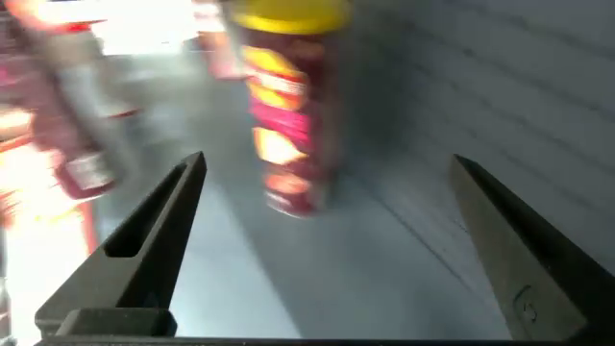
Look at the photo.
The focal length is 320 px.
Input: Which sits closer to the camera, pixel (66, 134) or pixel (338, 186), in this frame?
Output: Pixel (66, 134).
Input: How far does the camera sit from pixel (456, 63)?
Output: Approx. 0.220 metres.
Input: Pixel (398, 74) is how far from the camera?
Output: Approx. 0.275 metres.
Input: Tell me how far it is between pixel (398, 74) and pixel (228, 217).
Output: Approx. 0.238 metres.
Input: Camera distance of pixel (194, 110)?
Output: Approx. 0.511 metres.
